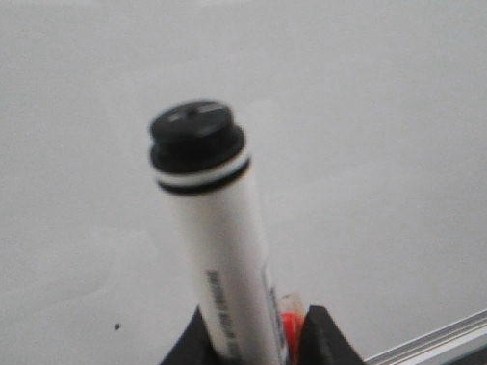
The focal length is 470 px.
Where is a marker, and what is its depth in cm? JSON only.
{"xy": [201, 161], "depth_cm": 6.9}
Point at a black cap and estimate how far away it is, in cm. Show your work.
Pixel: (197, 137)
Edges: (150, 151), (233, 123)
Size in pixels = sqrt((233 - 150)^2 + (151 - 123)^2) = 88 px
Actual size: about 1.3 cm
Depth = focal length * actual size / size in pixels = 470 * 1.3 / 88 = 6.9 cm
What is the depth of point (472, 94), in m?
0.192
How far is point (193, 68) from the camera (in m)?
0.145
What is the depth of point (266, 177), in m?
0.168
